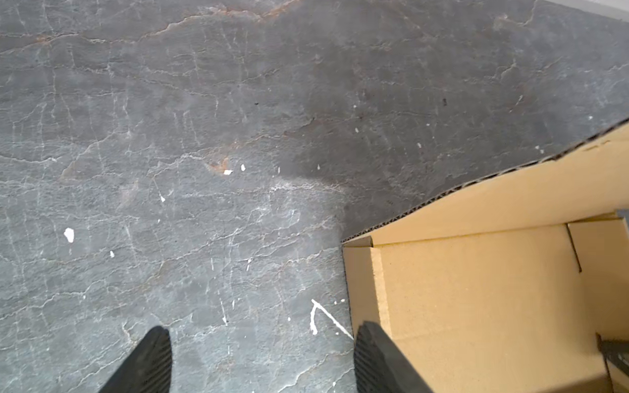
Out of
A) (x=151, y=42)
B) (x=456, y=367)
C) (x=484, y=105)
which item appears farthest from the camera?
(x=484, y=105)

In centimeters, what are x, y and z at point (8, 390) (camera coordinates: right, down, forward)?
(-20.5, 12.1, 21.3)

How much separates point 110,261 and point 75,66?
0.16 metres

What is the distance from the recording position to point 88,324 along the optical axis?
9.29 inches

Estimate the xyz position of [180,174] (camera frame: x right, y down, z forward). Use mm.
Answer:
(-115, -18, 275)

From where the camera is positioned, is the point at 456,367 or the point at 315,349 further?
the point at 456,367

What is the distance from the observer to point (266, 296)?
11.40 inches

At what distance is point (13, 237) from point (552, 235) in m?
0.50

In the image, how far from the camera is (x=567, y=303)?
1.321 feet

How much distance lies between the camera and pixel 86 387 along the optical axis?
0.23 m

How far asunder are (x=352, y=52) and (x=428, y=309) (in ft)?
0.81

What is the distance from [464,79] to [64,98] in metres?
0.42

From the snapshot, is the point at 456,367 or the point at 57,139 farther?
the point at 456,367

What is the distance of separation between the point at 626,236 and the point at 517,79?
0.19 m

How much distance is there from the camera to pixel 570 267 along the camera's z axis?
1.357 ft

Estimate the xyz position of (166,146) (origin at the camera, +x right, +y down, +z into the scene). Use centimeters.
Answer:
(-12.8, -4.0, 27.3)

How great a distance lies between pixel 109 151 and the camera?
10.04 inches

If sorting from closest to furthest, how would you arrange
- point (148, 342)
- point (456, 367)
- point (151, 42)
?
1. point (148, 342)
2. point (151, 42)
3. point (456, 367)

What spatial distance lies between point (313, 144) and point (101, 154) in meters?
0.19

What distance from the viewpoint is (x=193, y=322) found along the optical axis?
0.867ft

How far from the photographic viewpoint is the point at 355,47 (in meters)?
0.36

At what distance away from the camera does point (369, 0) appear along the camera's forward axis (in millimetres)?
381

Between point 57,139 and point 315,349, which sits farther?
point 315,349
